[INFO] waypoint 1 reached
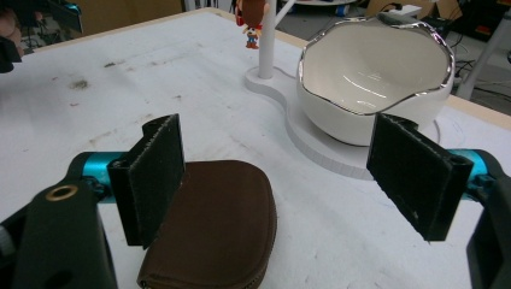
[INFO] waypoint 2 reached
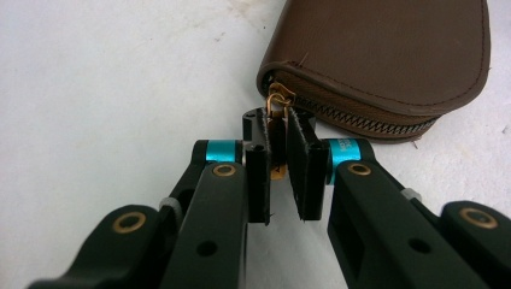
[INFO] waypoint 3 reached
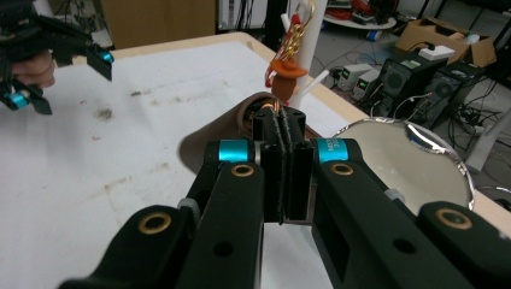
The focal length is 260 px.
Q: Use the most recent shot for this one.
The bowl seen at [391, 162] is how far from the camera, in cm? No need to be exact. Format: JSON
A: {"result_cm": 29}
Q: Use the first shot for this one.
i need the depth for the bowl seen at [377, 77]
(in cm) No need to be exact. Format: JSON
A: {"result_cm": 29}
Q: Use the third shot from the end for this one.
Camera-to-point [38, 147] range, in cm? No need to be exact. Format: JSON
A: {"result_cm": 28}
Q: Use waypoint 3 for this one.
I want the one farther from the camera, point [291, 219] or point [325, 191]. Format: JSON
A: {"result": "point [291, 219]"}
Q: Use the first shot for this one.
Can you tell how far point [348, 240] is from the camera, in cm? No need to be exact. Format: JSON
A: {"result_cm": 20}
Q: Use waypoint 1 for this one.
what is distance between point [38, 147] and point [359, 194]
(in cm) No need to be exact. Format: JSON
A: {"result_cm": 34}
